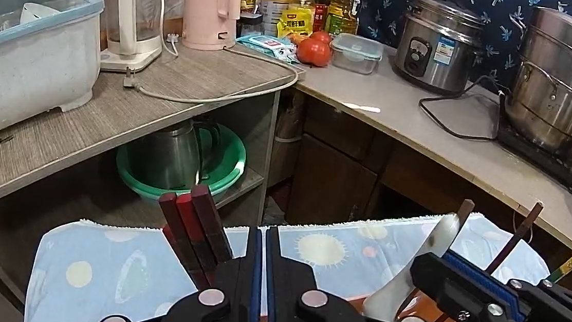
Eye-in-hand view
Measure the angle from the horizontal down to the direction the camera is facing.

38°

